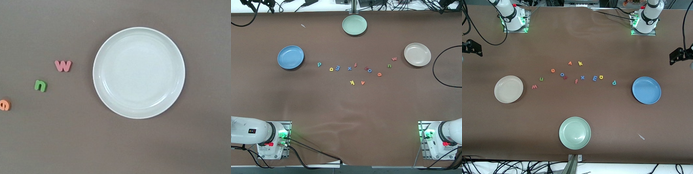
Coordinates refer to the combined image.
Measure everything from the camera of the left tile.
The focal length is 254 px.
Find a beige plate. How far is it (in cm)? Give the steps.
Position in the image: (138, 72)
Edges: (92, 73), (185, 73)
Apparent span = 185 - 92 = 93 px
Real span ≈ 20.1 cm
Depth = focal length * real span / apparent span = 254 * 20.1 / 93 = 54.9 cm
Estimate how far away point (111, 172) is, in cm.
63.4
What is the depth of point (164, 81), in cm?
56.7
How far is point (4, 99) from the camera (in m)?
0.597
